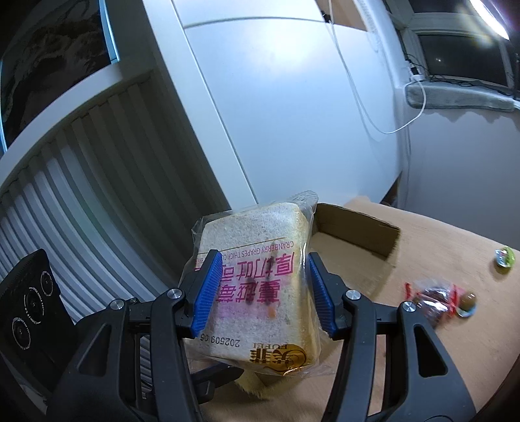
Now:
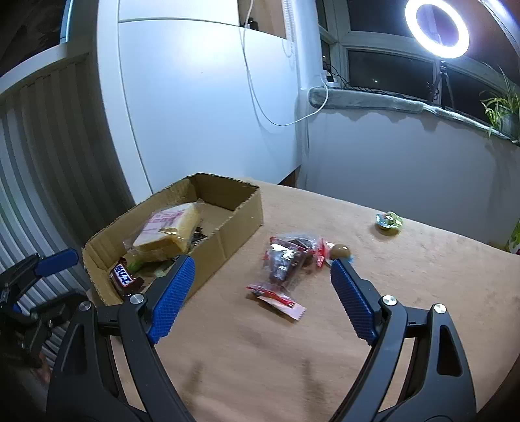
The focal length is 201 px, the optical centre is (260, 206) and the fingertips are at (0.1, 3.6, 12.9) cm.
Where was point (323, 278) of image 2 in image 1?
[452, 329]
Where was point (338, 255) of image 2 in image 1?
[467, 304]
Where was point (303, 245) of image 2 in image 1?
[442, 298]
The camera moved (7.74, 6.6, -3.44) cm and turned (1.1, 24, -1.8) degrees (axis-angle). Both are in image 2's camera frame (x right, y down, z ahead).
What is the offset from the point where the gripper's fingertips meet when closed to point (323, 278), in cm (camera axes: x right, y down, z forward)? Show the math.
Same point in image 1: (452, 329)
Lens distortion: too large to triangulate
Depth by eye ≈ 22.8 cm
Right of the camera ≈ 7.7 cm
Down from the camera ≈ 8.9 cm
From the fingertips = (right, down, depth) − fingertips = (7.7, 8.9, 22.8) − (0.1, 3.6, 12.9) = (7.6, 5.3, 9.9) cm
If I closed now, would that point be between the fingertips? no
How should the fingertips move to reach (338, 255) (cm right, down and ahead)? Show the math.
Same point in image 1: (467, 304)
Lens distortion: too large to triangulate
Depth by eye ≈ 23.9 cm
Right of the camera ≈ 10.0 cm
Down from the camera ≈ 6.4 cm
From the fingertips = (right, down, depth) − fingertips = (10.0, 6.4, 23.9) − (0.1, 3.6, 12.9) = (9.9, 2.8, 11.0) cm
If I closed now, would that point be between the fingertips? no
